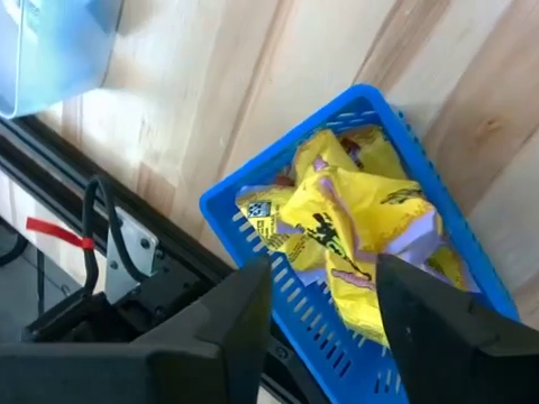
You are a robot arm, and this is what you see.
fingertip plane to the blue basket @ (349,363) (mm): 76
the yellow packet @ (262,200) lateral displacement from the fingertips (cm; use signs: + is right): -2.6
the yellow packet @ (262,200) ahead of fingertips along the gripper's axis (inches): 3.3
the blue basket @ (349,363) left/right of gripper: right
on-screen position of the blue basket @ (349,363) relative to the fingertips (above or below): below
